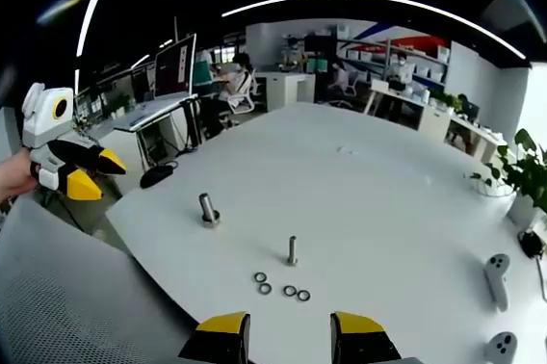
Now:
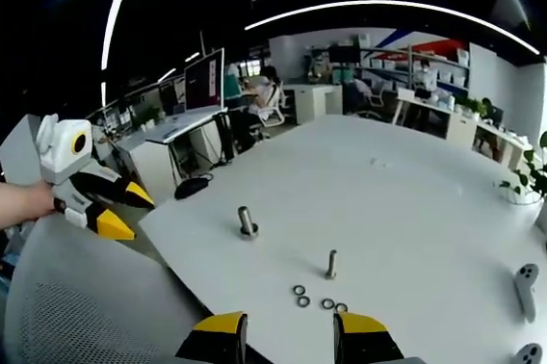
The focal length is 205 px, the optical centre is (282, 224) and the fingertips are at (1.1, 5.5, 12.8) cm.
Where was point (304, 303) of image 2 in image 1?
[266, 291]
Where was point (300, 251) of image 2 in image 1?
[262, 239]
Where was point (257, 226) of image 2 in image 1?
[218, 213]
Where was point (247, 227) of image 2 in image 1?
[209, 214]
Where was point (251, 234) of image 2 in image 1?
[213, 221]
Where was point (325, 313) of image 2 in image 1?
[288, 300]
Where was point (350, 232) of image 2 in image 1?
[312, 219]
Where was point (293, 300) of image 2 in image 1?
[254, 288]
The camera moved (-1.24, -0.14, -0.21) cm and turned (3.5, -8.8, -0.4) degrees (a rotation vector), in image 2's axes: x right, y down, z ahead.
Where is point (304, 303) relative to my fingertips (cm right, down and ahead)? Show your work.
Same point in image 1: (266, 291)
Lens distortion: small
Corrected for the turn = (266, 291) rotated by (-3.5, 8.8, 0.4) degrees = (297, 305)
Disparity in x = 297 - 304 = -7 px, too small to triangulate
Depth by eye ≈ 27.2 cm
Right of the camera ≈ 3.2 cm
Down from the camera ≈ 11.2 cm
From the fingertips = (right, down, depth) - fingertips = (3.2, 11.2, 27.2) - (1.1, 5.5, 12.8) = (2.1, 5.7, 14.4) cm
Between the fingers? no
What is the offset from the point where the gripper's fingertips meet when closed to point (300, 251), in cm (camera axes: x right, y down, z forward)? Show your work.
Same point in image 1: (262, 239)
Lens distortion: small
Corrected for the turn = (262, 239) rotated by (-3.5, 8.8, 0.4) degrees = (293, 252)
Disparity in x = 293 - 300 = -7 px, too small to triangulate
Depth by eye ≈ 34.5 cm
Right of the camera ≈ 3.2 cm
Down from the camera ≈ 4.6 cm
From the fingertips = (right, down, depth) - fingertips = (3.2, 4.6, 34.5) - (1.1, 5.5, 12.8) = (2.1, -0.9, 21.7) cm
Between the fingers? no
